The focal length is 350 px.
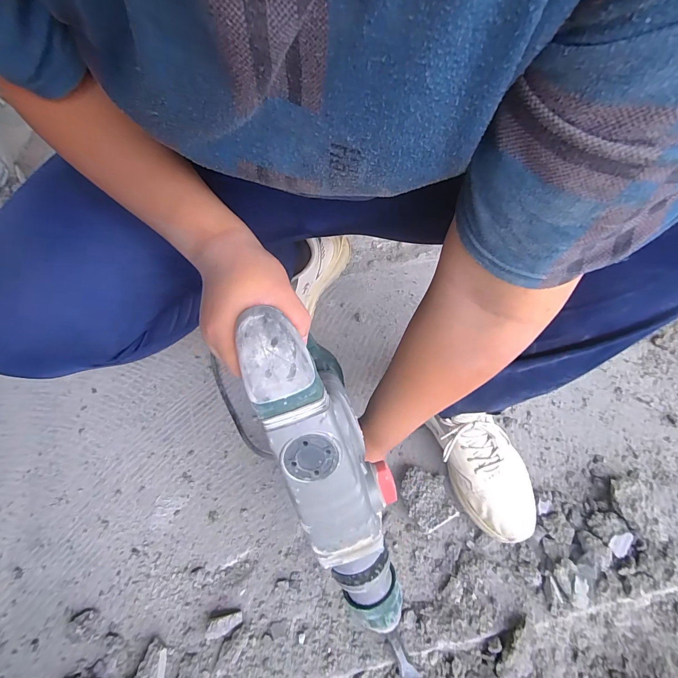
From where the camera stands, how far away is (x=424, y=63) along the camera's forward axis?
0.145 metres

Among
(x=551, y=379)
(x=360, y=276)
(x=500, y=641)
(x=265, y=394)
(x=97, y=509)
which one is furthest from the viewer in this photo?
(x=360, y=276)

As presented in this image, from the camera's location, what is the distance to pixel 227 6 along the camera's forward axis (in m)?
0.138

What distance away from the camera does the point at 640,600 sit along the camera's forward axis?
461mm

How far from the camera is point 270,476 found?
0.571m

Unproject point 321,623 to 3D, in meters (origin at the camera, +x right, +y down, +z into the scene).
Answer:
(-0.022, 0.371, 0.461)

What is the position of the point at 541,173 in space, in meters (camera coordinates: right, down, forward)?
(0.097, -0.079, 0.169)

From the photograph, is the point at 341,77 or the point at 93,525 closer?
the point at 341,77

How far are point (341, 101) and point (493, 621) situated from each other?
1.926 ft

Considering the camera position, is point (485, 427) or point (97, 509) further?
point (97, 509)

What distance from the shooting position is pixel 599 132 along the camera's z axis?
5.75 inches

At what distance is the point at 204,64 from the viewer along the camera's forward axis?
168mm

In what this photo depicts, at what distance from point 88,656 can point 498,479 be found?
0.578 meters

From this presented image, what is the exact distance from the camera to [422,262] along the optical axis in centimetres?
83.3

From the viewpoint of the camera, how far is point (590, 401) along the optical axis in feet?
2.031

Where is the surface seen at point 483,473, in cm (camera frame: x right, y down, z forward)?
(19.9, 18.5, 48.6)

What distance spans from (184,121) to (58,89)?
131mm

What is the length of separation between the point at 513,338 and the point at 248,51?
245 millimetres

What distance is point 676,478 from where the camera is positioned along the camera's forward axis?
1.772 ft

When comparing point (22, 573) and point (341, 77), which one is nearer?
point (341, 77)

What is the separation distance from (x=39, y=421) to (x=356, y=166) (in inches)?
29.47

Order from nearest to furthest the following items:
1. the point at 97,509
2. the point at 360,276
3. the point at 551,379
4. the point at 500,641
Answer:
the point at 551,379 → the point at 500,641 → the point at 97,509 → the point at 360,276

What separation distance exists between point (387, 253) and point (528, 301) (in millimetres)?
656
